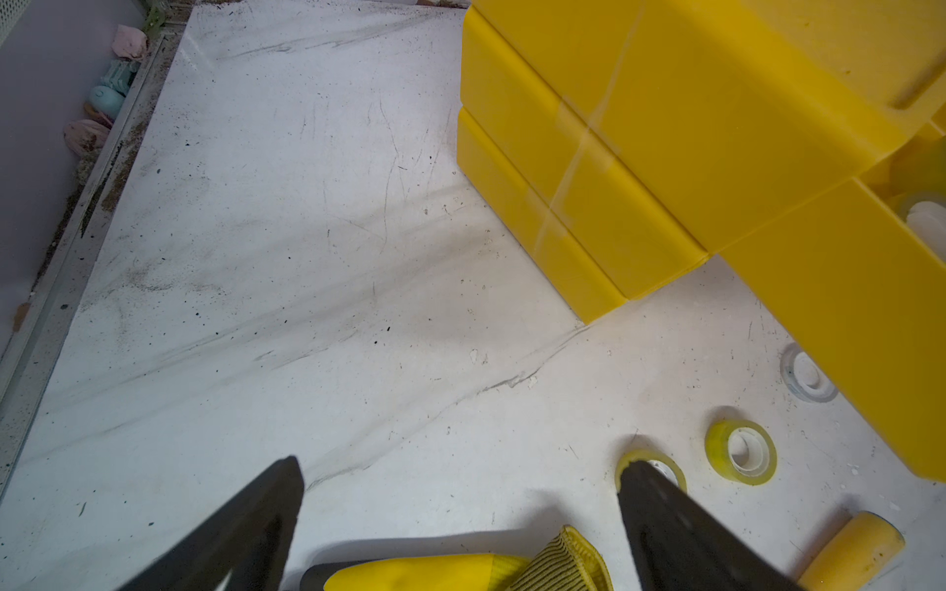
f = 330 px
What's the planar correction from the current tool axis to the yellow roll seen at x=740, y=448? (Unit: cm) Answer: You'd move 23.7 cm right and 15.3 cm down.
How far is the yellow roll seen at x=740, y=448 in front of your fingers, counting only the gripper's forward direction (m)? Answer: Roughly 0.135 m.
